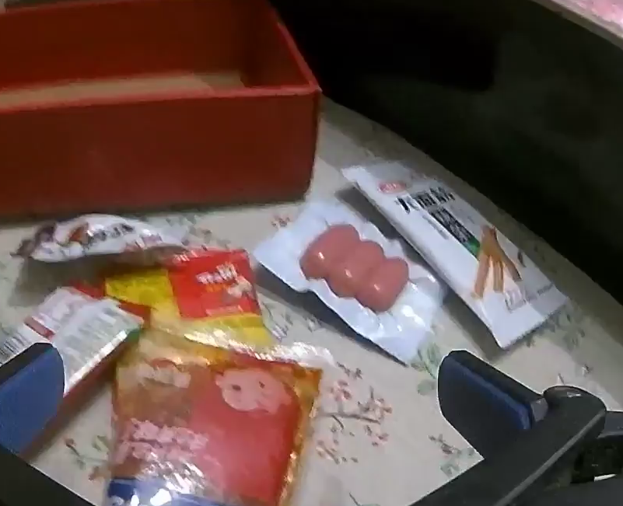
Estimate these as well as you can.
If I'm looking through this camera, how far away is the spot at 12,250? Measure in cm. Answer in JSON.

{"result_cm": 28.7}

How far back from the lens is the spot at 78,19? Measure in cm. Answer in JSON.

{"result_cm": 39.0}

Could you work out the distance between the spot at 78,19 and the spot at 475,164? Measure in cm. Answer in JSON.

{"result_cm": 30.7}

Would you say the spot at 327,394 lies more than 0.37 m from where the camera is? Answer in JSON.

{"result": false}

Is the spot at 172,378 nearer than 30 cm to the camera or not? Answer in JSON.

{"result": true}

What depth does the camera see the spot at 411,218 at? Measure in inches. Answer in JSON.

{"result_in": 12.1}

